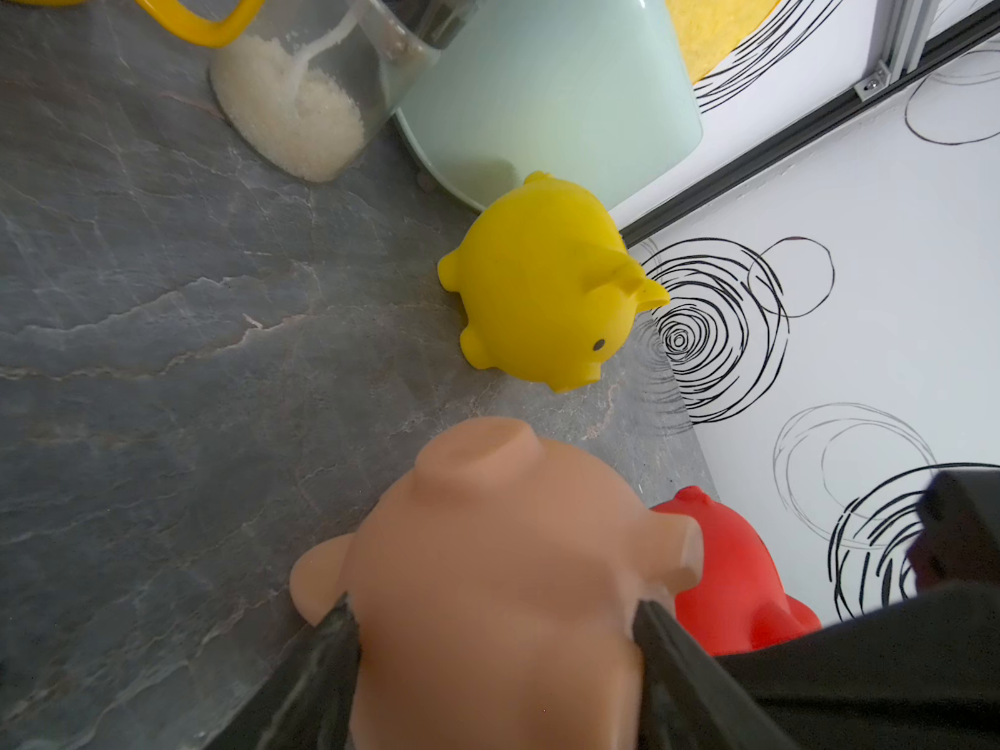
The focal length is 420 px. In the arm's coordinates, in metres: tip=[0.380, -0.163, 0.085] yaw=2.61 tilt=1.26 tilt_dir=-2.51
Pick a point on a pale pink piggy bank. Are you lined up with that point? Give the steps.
Pale pink piggy bank: pixel (500, 572)
Spot straight below the gripper: (494, 616)
Offset right in the picture ≈ -0.006 m
Offset up in the picture ≈ 0.007 m
Picture right, in the arm's axes = (cos(yaw), sin(yaw)) = (cos(2.61), sin(2.61)) = (-0.862, 0.507)
Picture up, in the arm's axes = (-sin(yaw), cos(yaw)) = (-0.507, -0.862)
Move = offset right · picture right + offset up · picture up = -0.006 · (-0.862, 0.507) + 0.007 · (-0.507, -0.862) = (0.002, -0.009) m
Target = tip + move = (0.380, -0.163) + (0.002, -0.009) = (0.382, -0.172) m
Length of the move = √(0.002² + (-0.009)²) = 0.009 m
Lined up (within 0.02 m)? 0.009 < 0.02, so yes
